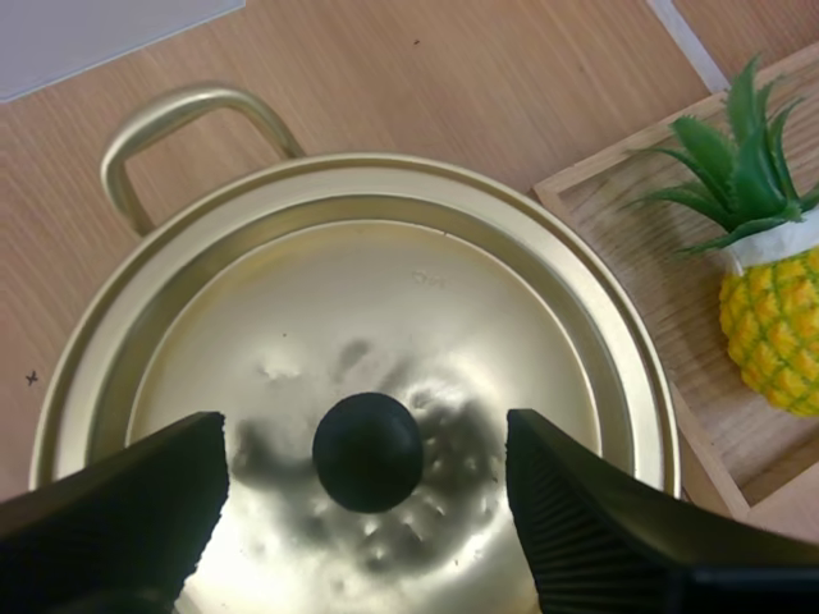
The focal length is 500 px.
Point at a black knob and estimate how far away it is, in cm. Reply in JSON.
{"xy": [367, 449], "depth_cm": 12.4}
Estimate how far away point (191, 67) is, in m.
0.229
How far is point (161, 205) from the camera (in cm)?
21.6
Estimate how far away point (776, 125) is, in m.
0.183
